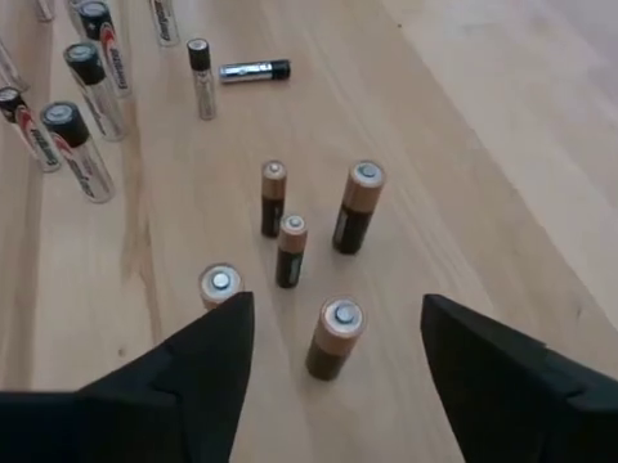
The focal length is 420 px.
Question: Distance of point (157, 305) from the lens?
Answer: I'd say 17.0 centimetres.

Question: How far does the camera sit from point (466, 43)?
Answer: That's 30.1 centimetres.

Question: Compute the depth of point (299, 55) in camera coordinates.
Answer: Looks like 27.4 centimetres.

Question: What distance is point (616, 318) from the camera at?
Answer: About 18.6 centimetres from the camera.

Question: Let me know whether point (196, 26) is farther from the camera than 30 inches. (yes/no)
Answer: No

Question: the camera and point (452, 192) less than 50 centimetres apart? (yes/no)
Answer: Yes

